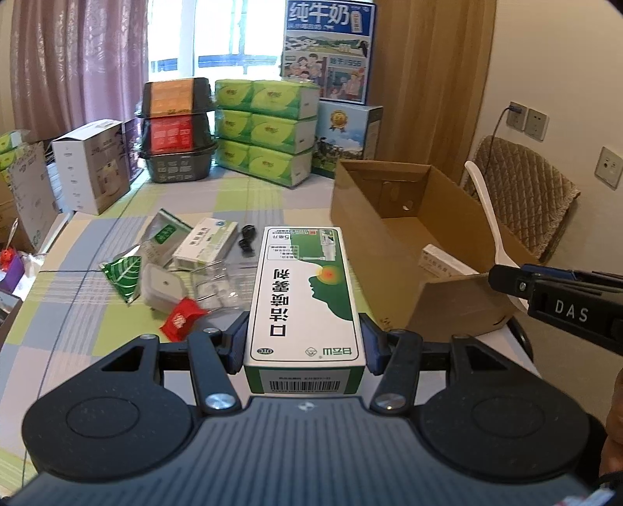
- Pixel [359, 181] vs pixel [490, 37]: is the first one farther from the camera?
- No.
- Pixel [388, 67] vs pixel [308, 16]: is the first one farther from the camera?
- Yes.
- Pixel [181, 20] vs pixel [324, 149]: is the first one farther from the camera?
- Yes.
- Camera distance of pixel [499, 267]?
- Approximately 0.17 meters.
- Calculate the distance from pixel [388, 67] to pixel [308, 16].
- It comes to 0.30 meters.
